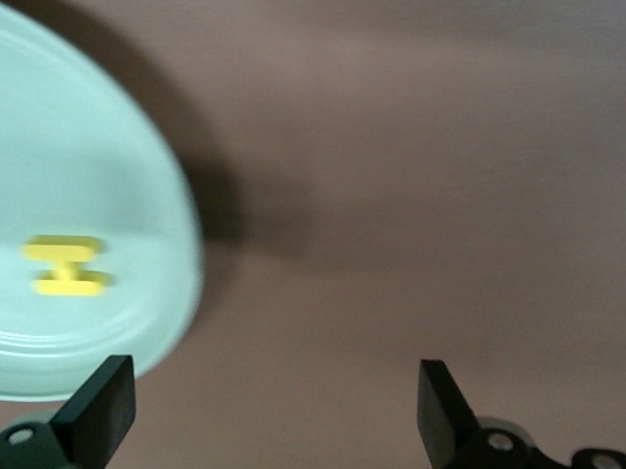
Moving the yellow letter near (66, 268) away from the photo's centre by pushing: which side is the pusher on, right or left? right
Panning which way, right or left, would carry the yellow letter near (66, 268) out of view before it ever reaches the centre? right
